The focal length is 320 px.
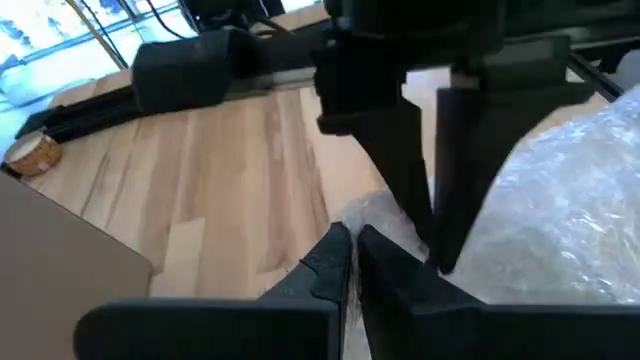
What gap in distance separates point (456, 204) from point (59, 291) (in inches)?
9.69

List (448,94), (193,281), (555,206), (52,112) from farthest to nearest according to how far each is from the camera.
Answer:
(52,112) > (193,281) > (555,206) > (448,94)

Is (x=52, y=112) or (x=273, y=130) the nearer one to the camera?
(x=273, y=130)

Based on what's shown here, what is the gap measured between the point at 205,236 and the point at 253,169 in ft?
0.289

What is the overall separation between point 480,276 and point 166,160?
386 millimetres

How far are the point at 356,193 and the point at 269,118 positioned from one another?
16.9 centimetres

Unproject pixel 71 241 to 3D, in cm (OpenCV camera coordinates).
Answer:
(-18.0, 4.2, 22.9)

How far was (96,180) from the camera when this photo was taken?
0.419 meters

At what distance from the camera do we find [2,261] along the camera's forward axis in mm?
182

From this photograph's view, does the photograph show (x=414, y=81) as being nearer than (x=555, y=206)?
No

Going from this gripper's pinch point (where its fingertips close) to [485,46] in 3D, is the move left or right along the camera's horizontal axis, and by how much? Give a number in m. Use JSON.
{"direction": "right", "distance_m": 0.035}

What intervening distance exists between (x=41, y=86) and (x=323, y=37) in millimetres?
3018

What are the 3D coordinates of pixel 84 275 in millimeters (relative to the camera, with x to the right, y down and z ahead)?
(-172, 67, 231)

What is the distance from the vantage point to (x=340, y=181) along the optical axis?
1.042 feet

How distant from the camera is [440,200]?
0.121m

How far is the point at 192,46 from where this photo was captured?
96mm

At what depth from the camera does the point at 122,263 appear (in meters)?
0.273

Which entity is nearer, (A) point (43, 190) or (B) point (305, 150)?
(B) point (305, 150)

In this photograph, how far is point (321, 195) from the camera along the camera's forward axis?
313 mm

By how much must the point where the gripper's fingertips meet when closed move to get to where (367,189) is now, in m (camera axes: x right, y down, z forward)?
(0.032, -0.013, 0.195)

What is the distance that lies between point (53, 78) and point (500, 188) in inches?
118.99

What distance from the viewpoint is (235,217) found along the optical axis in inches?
12.72

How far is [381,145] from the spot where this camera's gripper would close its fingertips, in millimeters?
33

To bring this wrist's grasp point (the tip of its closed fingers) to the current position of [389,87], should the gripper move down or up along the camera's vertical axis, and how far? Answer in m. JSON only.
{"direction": "up", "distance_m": 0.048}

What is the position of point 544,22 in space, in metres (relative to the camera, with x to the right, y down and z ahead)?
(0.064, -0.046, 0.092)

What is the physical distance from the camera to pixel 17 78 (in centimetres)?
232.5

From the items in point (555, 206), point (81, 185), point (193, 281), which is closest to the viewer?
point (555, 206)
